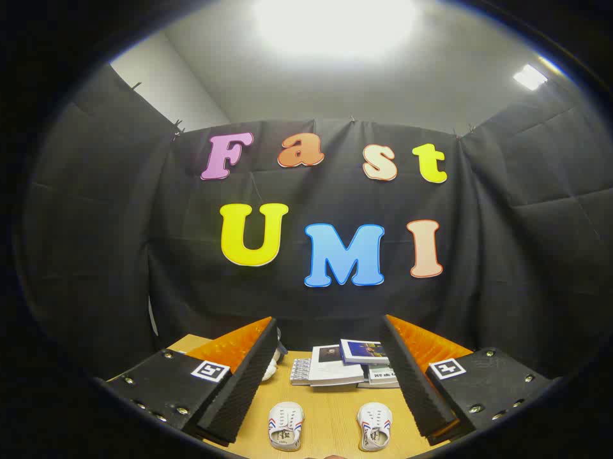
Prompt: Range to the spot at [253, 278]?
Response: ~871 mm

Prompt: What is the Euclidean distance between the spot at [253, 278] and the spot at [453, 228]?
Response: ~955 mm

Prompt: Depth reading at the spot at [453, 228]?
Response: ~805 mm

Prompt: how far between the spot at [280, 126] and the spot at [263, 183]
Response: ~414 mm

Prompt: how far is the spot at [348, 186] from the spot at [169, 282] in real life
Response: ~1069 mm

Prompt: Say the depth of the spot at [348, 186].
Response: ~899 mm

